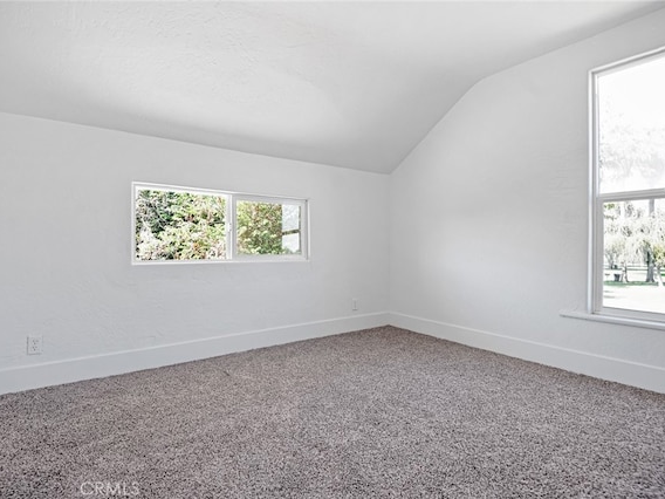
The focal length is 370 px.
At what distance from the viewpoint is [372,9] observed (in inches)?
90.6

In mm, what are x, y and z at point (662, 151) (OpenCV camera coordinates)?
(2274, -675, 2580)

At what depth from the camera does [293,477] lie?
156 centimetres

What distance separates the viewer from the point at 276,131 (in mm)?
3343

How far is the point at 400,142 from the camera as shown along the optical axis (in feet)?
13.4

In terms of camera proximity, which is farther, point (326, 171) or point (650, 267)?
point (326, 171)

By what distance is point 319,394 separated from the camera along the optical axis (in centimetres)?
245

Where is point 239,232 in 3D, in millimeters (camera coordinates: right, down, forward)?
(-915, -166, 3572)

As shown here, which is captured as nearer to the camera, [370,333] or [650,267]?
[650,267]

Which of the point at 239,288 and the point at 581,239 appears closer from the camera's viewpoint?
the point at 581,239

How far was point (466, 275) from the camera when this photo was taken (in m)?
3.74

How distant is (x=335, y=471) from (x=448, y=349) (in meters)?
2.20

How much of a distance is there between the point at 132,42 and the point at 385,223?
3.22 meters

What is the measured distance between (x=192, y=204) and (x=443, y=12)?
2.46m

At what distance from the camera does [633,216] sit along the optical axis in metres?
2.72

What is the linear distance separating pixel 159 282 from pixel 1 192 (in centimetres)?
120

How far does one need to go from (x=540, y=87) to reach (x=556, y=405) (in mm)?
2501

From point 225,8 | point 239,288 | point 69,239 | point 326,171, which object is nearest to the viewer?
point 225,8

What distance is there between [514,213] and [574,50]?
1327mm

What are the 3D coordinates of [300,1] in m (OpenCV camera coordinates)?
(-0.19, -1.46, 2.15)

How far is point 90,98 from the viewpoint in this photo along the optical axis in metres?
2.49

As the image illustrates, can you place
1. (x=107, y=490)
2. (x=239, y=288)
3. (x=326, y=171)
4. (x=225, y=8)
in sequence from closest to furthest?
(x=107, y=490) → (x=225, y=8) → (x=239, y=288) → (x=326, y=171)

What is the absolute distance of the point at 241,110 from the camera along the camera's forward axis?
2.97 meters
